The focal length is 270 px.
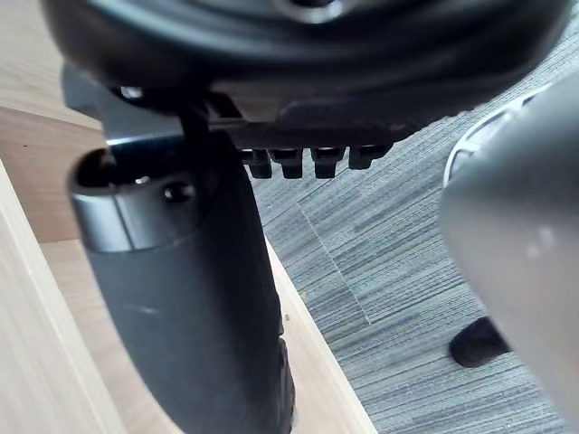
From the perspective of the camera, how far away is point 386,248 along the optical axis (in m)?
0.566

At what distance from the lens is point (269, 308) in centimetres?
7.3

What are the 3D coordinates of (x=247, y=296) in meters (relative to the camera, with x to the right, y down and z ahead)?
(-0.011, 0.017, 0.063)

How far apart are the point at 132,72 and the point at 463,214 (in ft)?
0.302

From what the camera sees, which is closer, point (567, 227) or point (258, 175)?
point (567, 227)

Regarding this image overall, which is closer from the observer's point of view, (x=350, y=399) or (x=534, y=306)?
(x=534, y=306)

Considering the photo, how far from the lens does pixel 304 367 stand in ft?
1.907

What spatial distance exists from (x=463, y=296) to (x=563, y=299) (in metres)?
0.523

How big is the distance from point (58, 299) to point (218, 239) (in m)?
0.298

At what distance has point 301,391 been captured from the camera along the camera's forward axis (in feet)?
1.929

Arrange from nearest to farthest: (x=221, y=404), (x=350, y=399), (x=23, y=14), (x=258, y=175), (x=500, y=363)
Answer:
(x=221, y=404), (x=258, y=175), (x=23, y=14), (x=500, y=363), (x=350, y=399)

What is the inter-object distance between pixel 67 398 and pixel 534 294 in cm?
33.4

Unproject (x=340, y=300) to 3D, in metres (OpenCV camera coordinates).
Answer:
(0.102, 0.179, 0.608)

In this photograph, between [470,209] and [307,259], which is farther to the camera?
[307,259]

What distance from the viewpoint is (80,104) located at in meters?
0.050

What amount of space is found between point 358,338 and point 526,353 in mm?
550

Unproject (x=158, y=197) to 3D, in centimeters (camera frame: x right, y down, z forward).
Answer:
(-2.3, -0.4, 4.6)

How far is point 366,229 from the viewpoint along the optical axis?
0.577 meters

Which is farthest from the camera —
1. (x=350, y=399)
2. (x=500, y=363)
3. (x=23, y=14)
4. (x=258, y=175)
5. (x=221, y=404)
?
(x=350, y=399)

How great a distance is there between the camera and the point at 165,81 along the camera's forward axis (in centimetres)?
4.6

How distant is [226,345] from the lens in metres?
0.061

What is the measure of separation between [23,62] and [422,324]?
0.709 metres

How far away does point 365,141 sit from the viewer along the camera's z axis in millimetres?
77
